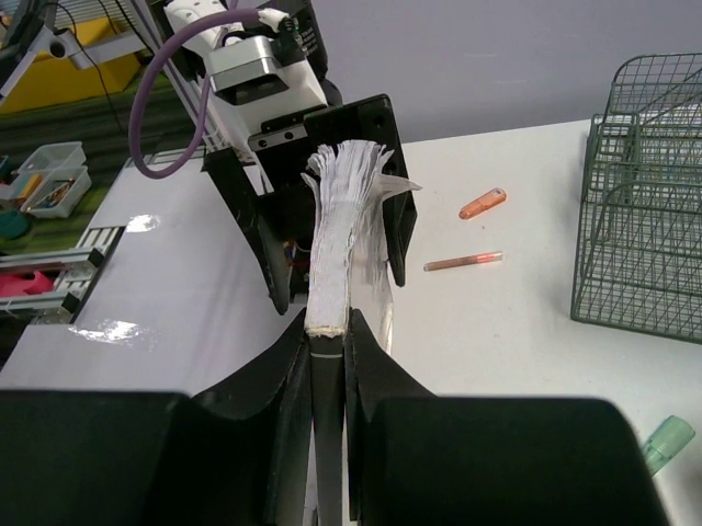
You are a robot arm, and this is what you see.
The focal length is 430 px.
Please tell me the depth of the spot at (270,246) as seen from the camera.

32.1cm.

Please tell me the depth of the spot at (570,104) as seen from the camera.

83.6cm.

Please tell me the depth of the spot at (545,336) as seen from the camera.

57.2cm.

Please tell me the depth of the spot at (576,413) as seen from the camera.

3.3cm.

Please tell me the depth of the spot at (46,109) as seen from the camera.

331.3cm.

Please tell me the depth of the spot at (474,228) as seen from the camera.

71.3cm.

